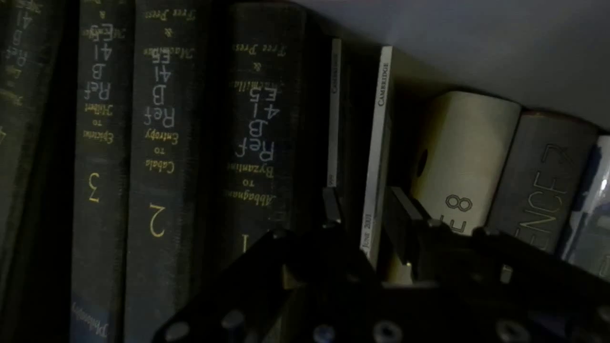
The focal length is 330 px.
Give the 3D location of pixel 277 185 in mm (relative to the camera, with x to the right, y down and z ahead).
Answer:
(-11, 7, 165)

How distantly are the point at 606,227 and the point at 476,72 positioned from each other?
0.355ft

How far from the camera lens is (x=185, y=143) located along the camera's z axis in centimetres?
16.3

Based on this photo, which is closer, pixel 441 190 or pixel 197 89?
pixel 197 89

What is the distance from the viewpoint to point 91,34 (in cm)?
18.3

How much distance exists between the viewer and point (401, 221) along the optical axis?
14.0cm

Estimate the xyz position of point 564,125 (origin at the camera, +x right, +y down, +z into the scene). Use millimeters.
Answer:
(146, -25, 180)

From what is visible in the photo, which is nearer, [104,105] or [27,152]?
[104,105]

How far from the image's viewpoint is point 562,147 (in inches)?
7.09

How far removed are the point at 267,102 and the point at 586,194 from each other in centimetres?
18.1

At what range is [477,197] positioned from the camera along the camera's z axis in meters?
0.197

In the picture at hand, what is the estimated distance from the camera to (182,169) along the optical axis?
163 millimetres

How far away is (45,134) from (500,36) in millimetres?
257

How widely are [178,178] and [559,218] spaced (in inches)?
8.21

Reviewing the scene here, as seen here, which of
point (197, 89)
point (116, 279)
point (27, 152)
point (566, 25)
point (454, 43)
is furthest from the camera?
point (27, 152)

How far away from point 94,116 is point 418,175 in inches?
8.03

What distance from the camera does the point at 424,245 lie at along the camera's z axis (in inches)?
4.38

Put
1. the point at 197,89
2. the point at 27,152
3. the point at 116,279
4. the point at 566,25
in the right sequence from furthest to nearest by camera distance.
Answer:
1. the point at 27,152
2. the point at 116,279
3. the point at 197,89
4. the point at 566,25

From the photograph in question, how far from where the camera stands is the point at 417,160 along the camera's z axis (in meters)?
0.234

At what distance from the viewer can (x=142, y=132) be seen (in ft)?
0.565

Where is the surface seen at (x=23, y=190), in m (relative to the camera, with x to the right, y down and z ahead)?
(-0.180, 0.013, 0.213)

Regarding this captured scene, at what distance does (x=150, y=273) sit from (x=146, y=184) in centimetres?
4.7
